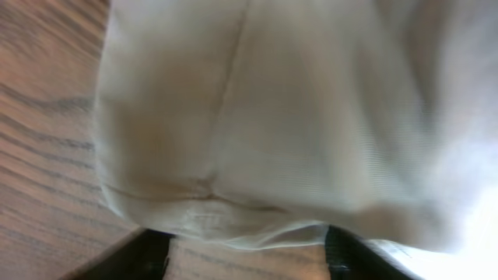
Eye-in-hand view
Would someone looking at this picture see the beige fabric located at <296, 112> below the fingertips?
No.

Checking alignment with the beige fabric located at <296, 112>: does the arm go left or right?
Right.

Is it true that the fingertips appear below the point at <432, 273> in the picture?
No.

